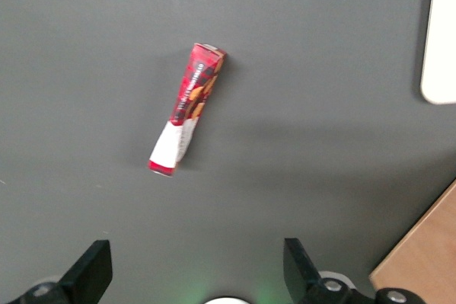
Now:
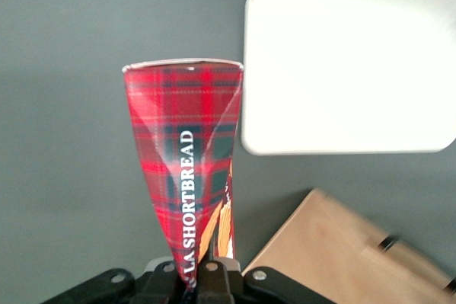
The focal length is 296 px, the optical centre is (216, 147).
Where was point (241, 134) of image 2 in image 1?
[420, 85]
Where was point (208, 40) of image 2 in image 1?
out of view
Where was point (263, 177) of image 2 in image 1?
[435, 132]
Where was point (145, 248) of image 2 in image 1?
[305, 211]
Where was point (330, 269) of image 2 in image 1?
out of view
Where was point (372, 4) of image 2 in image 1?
out of view
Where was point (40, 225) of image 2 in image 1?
[208, 191]
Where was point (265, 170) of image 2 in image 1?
[438, 124]
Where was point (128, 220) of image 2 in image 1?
[292, 183]
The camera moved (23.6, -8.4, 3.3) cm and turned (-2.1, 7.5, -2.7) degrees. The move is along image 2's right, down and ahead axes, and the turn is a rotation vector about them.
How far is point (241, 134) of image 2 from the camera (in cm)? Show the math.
Same point in image 1: (420, 85)
Lens distortion: small
With the camera's turn undone = (420, 85) rotated by (2.1, -7.5, 2.7) degrees = (371, 87)
Disparity in x = 371 - 241 = 130 px
Pixels from centre = 371 - 216 = 155 px
Depth = (focal length * move right - pixels from centre * move ahead) / disparity = (296 * 23.6 - 155 * 3.3) / 130 = (6985.6 - 511.5) / 130 = 6474.1 / 130 = 49.8 cm
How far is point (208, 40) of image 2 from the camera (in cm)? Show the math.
Same point in image 1: out of view, so can't triangulate
Depth: about 44.9 cm
